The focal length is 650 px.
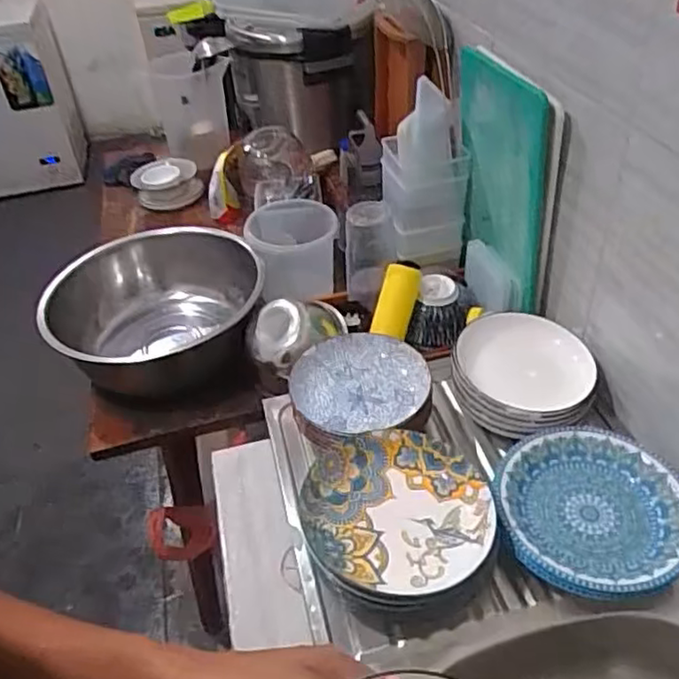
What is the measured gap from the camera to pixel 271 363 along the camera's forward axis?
103.5 cm

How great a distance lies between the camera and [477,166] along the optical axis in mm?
1109

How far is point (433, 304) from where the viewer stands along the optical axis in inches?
43.40

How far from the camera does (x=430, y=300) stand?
3.615 feet

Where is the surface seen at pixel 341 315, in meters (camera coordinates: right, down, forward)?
(0.004, -0.043, 1.130)

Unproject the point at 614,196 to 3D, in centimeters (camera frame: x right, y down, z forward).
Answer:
(35.9, -18.7, 84.8)

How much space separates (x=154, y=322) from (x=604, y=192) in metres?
0.831

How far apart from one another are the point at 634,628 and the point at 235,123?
1420 millimetres

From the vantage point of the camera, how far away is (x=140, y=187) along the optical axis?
158.7cm

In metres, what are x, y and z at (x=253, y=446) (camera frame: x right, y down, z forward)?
(-0.126, 0.156, 0.953)

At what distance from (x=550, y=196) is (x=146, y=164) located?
102.9 centimetres

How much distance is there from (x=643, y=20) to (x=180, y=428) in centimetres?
84.9

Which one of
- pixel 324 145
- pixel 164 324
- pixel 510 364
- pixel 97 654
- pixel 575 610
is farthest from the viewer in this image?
pixel 324 145

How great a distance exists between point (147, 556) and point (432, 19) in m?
1.463

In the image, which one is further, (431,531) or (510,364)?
(510,364)

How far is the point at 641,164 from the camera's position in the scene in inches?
30.48

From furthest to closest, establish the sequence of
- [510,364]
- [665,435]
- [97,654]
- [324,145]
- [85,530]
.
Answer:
[85,530] → [324,145] → [510,364] → [665,435] → [97,654]

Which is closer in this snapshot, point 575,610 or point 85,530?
point 575,610

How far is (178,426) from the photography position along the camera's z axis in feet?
3.468

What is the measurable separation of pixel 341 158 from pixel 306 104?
154 mm

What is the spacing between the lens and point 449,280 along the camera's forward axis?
3.609 feet

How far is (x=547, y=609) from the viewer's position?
2.473 ft

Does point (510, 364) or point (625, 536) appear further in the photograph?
point (510, 364)
